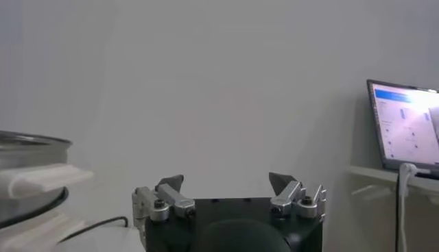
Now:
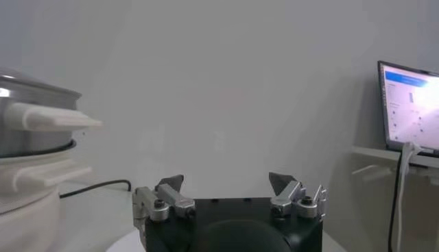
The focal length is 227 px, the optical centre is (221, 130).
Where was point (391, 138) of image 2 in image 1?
[387, 157]
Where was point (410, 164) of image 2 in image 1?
[408, 185]
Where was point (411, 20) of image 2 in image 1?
[395, 39]
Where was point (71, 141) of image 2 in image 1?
[63, 191]
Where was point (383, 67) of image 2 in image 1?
[373, 86]
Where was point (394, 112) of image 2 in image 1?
[387, 130]
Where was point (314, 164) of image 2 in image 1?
[313, 186]
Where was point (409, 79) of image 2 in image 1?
[399, 95]
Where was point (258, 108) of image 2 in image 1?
[253, 134]
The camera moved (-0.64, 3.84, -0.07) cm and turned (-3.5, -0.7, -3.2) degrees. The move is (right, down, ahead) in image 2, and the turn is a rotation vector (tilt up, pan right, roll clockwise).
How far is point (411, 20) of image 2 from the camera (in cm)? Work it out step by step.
Same point in image 1: (395, 39)
Lens distortion: small
Corrected for the turn = (395, 39) rotated by (3.5, 0.7, 3.2) degrees = (409, 32)
Disparity in y = 32 - 20 = 12 px
Pixels from centre = 32 - 130 = -98 px
Depth = (focal length * move down - pixels from centre * move ahead) / disparity = (227 * 3.84 - (-98) * (-0.07)) / 12 = (871.68 - 6.86) / 12 = 864.82 / 12 = 72.1 cm
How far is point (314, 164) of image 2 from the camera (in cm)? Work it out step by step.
Same point in image 1: (313, 186)
Lens distortion: small
Corrected for the turn = (313, 186) rotated by (3.5, 0.7, 3.2) degrees = (312, 177)
Disparity in y = 177 - 164 = 13 px
Pixels from centre = 177 - 130 = 47 px
Depth = (focal length * move down - pixels from centre * move ahead) / disparity = (227 * 3.84 - 47 * (-0.07)) / 13 = (871.68 - (-3.29)) / 13 = 874.97 / 13 = 67.3 cm
